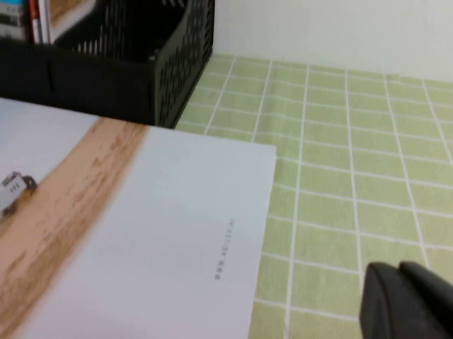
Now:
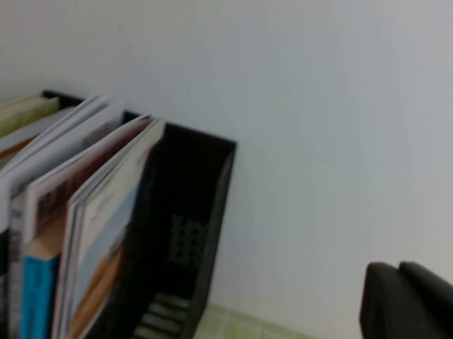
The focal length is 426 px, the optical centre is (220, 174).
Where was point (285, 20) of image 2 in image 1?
out of view
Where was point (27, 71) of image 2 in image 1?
out of view
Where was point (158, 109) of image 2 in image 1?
out of view
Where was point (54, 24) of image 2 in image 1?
out of view
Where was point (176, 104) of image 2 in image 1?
out of view
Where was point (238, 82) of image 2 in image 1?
out of view
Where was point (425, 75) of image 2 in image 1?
out of view
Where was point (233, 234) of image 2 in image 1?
out of view
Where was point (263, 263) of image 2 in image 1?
out of view
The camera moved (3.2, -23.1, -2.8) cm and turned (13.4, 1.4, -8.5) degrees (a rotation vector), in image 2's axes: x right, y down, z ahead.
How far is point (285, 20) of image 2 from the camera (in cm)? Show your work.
In image 1: out of view, so can't triangulate
Depth by eye ≈ 45.3 cm
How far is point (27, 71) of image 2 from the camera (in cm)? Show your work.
In image 1: out of view, so can't triangulate
Depth by eye ≈ 53.9 cm
